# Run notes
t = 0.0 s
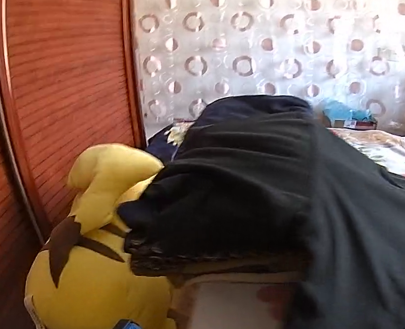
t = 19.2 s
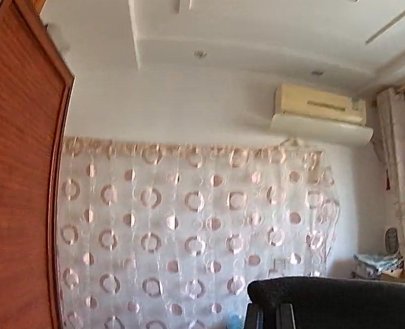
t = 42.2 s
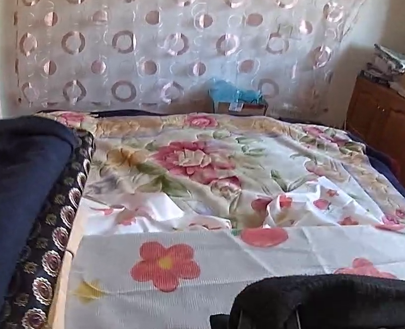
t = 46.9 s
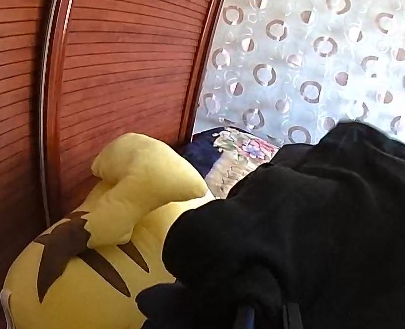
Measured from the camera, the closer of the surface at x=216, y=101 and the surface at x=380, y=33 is the surface at x=380, y=33.
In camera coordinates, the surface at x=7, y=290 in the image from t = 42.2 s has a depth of 12.7cm.
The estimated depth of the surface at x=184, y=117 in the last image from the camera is 119.9cm.
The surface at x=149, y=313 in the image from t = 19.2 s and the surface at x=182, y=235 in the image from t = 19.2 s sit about 62.6cm from each other.
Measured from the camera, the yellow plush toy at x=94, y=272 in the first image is 39.2cm away.
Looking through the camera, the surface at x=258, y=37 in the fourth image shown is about 192.4cm away.
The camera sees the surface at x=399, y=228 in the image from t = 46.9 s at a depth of 15.4cm.
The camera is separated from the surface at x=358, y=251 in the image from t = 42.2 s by 26.2cm.
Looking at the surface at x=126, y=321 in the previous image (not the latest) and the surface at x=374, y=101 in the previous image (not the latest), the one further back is the surface at x=374, y=101 in the previous image (not the latest).
